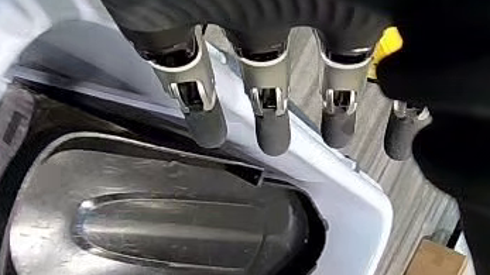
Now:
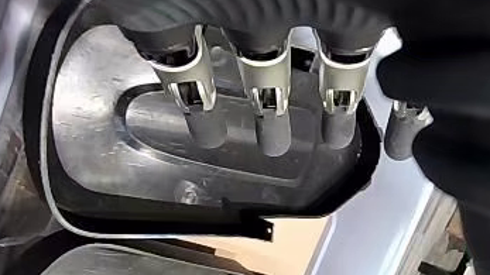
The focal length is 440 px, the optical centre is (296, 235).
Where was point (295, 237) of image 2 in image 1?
out of view
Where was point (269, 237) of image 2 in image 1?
out of view
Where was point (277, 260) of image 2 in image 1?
out of view
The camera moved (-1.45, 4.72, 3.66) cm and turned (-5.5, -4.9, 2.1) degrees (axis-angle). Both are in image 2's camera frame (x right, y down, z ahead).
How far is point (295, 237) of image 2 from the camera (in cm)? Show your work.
Match in image 1: out of view, so can't triangulate
Estimated depth ≈ 45.7 cm
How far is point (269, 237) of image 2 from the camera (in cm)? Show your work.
Match in image 1: out of view, so can't triangulate
Estimated depth ≈ 37.0 cm
